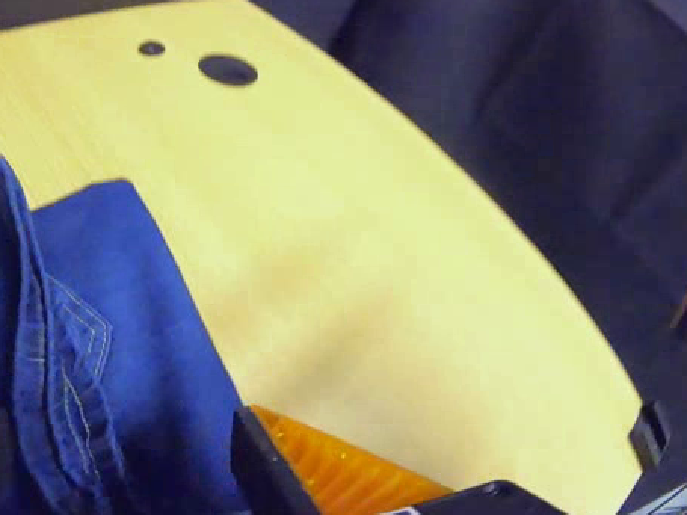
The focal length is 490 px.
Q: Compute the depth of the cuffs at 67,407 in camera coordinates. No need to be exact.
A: 7 inches
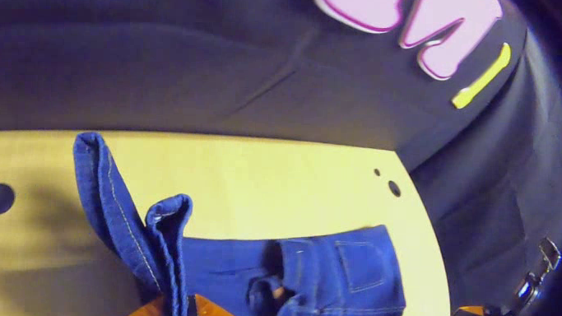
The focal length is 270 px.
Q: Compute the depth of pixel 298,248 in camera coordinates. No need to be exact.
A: 15 inches
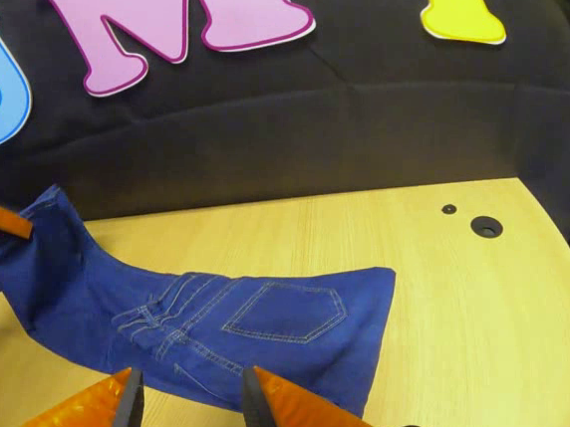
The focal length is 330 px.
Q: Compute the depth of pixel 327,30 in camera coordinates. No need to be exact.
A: 14 inches
